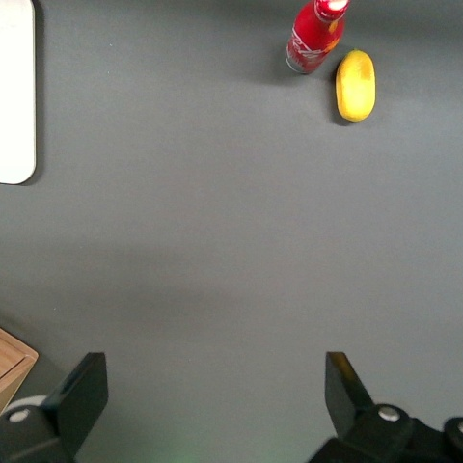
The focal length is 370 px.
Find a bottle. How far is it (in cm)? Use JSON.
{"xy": [319, 23], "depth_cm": 36.0}
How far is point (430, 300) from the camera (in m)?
0.557
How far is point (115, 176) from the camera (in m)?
0.533
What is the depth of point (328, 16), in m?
0.346
